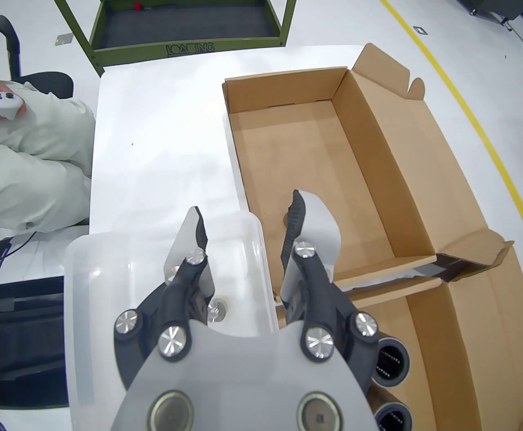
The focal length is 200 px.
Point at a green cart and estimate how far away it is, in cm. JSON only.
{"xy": [129, 30], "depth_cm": 65.9}
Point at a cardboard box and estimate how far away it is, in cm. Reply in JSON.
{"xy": [354, 138], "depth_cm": 33.5}
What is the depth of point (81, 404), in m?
0.155
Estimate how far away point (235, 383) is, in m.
0.049
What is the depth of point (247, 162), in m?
0.329
